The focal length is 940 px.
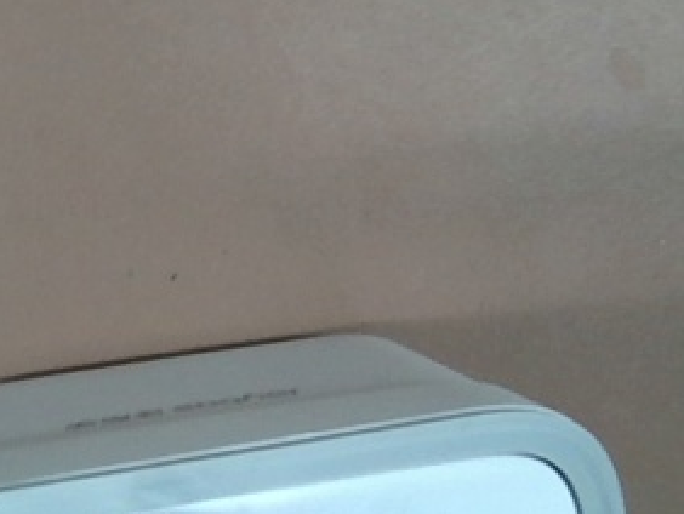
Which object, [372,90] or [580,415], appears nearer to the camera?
[372,90]

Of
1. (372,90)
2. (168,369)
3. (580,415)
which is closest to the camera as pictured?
(168,369)

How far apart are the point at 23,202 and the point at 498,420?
0.149 metres

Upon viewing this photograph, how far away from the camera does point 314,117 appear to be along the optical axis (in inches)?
10.60

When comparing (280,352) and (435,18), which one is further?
(435,18)

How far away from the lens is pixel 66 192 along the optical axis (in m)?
0.252

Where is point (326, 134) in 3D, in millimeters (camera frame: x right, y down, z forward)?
(-5, -35, 271)

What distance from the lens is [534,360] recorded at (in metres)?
0.294

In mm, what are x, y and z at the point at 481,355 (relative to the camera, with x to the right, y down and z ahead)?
(41, 30, 289)

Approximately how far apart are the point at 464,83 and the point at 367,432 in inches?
5.89

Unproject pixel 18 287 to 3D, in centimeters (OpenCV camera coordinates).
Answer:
(-8.9, 0.8, 25.1)

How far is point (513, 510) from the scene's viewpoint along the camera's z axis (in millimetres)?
162

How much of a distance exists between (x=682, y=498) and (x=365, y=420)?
0.188 meters

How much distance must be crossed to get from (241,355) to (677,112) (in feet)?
0.505

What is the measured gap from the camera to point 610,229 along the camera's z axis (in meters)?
0.297

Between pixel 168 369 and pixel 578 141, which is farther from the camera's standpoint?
pixel 578 141

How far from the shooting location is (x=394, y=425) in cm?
15.9

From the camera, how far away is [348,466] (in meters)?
0.155

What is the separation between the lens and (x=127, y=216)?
0.257 m

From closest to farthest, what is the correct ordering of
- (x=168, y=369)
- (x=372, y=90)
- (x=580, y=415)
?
1. (x=168, y=369)
2. (x=372, y=90)
3. (x=580, y=415)

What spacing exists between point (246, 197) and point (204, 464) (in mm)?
126

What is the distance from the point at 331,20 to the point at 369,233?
62 mm

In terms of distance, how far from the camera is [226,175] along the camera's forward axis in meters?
0.264
